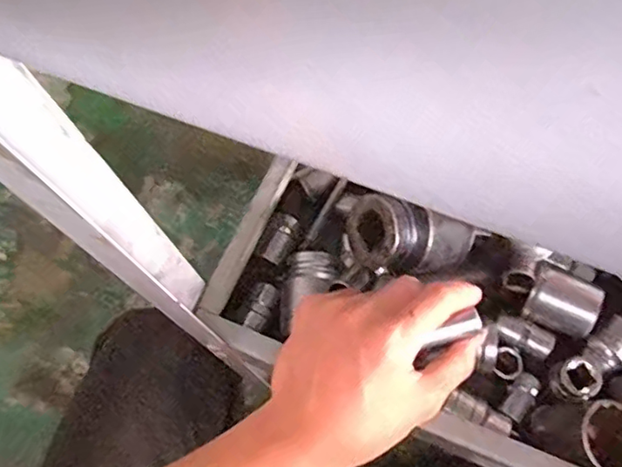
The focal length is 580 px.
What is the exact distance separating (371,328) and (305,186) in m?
0.153

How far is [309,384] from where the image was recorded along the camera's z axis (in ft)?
0.992

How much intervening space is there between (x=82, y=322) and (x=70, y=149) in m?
0.708

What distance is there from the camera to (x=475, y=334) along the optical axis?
32.5cm

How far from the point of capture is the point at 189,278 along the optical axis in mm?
331

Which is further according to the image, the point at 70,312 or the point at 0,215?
the point at 0,215

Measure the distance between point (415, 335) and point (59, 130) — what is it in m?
0.189

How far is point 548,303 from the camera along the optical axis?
370mm

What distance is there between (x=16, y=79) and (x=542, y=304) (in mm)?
322

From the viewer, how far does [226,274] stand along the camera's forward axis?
36.3 cm

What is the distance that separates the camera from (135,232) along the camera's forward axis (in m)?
0.255

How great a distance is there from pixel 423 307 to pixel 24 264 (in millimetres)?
787

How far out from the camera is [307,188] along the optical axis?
41.4 centimetres

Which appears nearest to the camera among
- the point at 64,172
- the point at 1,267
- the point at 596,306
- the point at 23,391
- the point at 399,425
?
the point at 64,172

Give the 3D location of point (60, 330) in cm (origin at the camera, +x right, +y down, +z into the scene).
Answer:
(-36.0, 14.0, 83.4)

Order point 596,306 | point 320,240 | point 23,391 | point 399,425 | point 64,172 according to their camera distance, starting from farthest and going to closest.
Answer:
1. point 23,391
2. point 320,240
3. point 596,306
4. point 399,425
5. point 64,172

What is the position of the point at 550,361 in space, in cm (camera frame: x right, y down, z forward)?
(15.4, 8.2, 37.4)

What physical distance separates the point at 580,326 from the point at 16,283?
807 mm

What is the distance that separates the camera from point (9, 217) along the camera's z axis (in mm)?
934

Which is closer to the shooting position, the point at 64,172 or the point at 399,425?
the point at 64,172

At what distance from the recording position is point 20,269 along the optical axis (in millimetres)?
899

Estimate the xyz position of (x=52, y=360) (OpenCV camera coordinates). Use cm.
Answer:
(-37.0, 18.2, 83.1)

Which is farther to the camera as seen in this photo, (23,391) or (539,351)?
(23,391)
